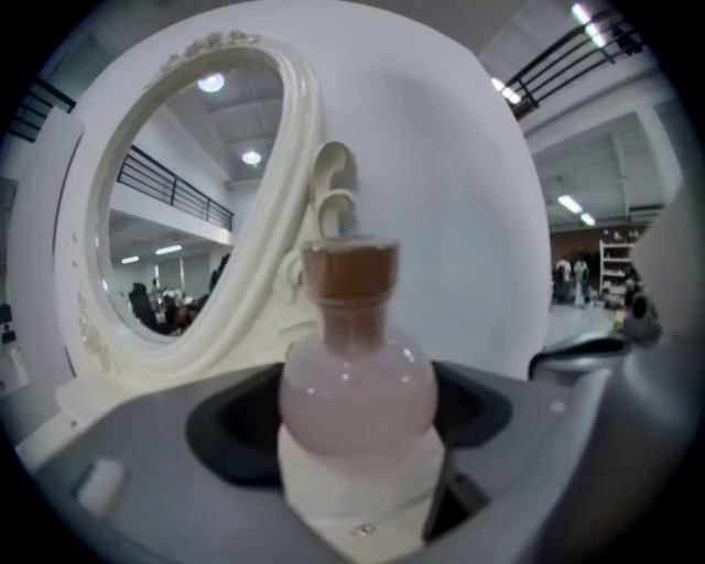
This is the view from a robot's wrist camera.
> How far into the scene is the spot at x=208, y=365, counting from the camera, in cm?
roughly 14.2 cm
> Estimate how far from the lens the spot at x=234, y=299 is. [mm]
roughly 141 mm
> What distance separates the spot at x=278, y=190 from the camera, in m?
roughly 0.141 m
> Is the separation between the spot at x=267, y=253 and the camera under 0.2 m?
yes
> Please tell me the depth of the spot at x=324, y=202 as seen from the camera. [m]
roughly 0.157 m
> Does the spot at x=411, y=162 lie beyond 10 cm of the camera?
yes
